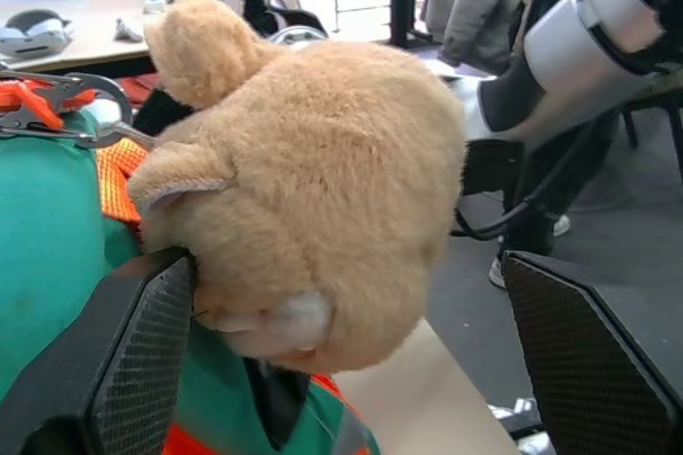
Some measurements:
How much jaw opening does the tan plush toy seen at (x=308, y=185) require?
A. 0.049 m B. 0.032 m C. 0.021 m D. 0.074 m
D
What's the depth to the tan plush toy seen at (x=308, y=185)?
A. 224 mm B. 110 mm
B
